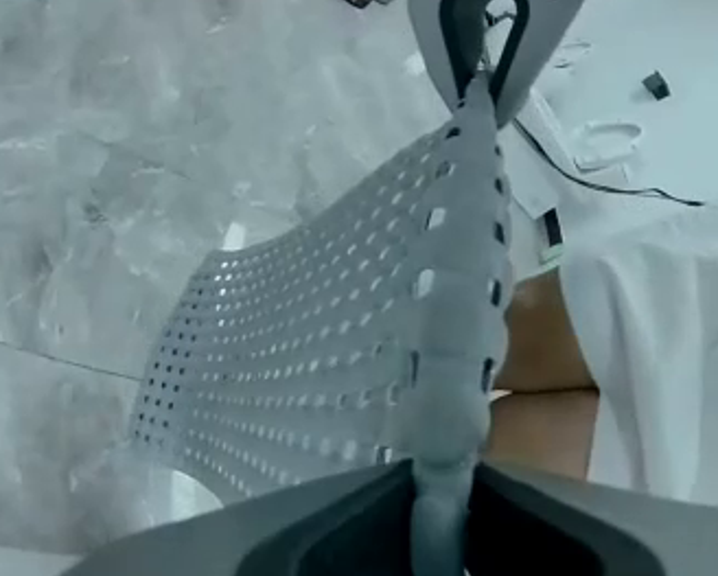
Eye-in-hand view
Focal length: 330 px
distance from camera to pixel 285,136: 33 inches.
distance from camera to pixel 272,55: 35 inches.
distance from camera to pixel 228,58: 32 inches.
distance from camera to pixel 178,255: 24 inches.
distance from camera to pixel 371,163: 39 inches.
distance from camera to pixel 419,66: 54 inches.
